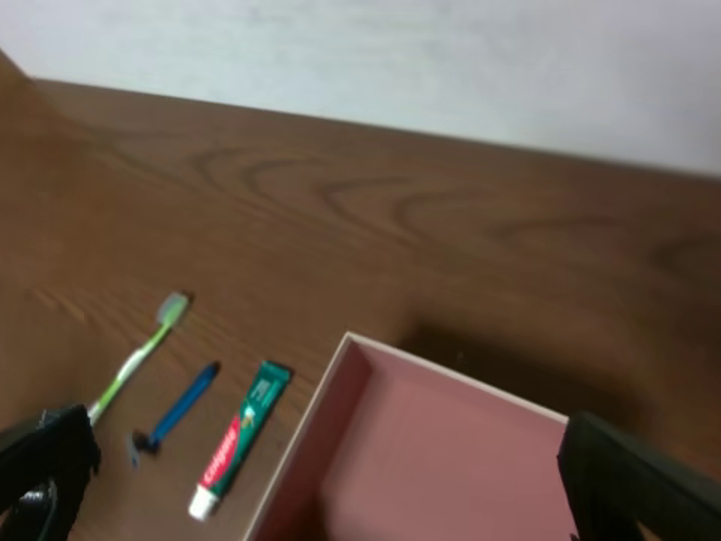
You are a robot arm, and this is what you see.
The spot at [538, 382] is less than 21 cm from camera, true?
no
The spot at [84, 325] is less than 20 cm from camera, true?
no
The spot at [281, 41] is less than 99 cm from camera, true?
yes
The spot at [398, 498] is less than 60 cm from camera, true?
yes
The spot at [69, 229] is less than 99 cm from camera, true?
yes
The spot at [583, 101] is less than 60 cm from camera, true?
yes
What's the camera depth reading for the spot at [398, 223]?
Maybe 50.9 cm.
